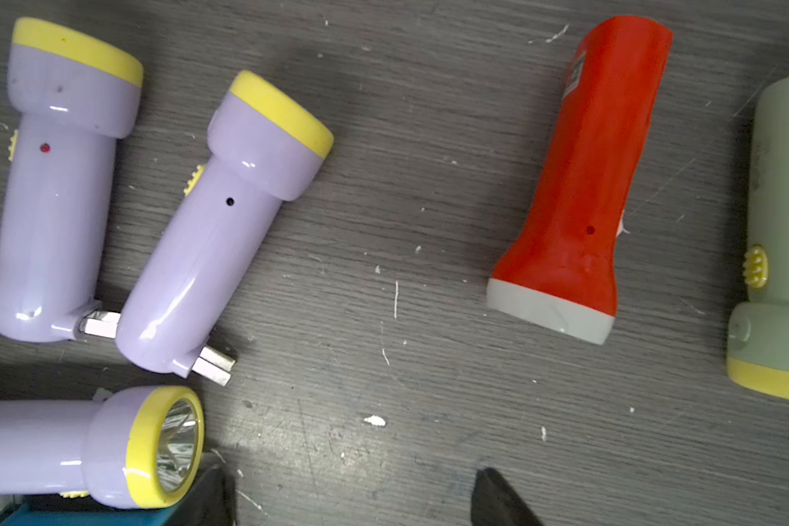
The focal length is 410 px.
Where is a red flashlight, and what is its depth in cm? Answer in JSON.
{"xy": [551, 284], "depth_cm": 15.3}
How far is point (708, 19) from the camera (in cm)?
18.4
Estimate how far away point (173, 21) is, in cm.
19.6
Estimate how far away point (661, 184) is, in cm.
18.9
